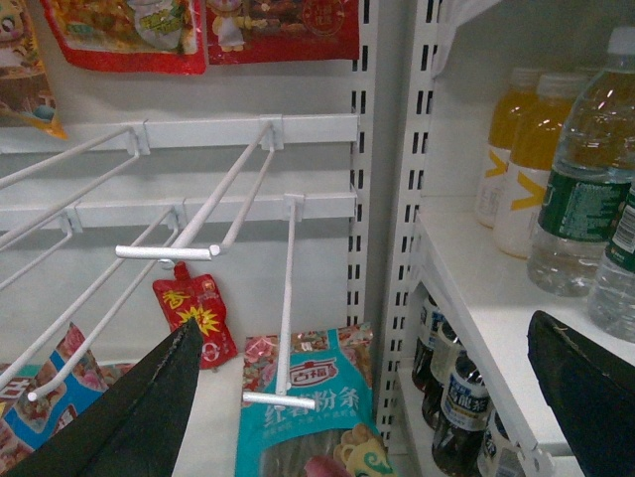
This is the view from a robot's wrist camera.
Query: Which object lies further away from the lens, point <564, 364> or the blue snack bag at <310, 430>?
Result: The blue snack bag at <310, 430>
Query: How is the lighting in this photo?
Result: Fairly dim and soft, but clear enough to see
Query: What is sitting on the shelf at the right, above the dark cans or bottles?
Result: Clear plastic bottles with green labels and orange-yellow bottles with white labels are on it.
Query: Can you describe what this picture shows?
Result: A gripper's dark fingers reach toward white store shelving with hanging hooks, colourful snack packets, and bottled drinks on the right.
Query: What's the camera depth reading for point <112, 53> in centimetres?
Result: About 38.5 cm
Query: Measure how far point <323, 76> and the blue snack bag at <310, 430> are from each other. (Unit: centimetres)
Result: About 41.7 cm
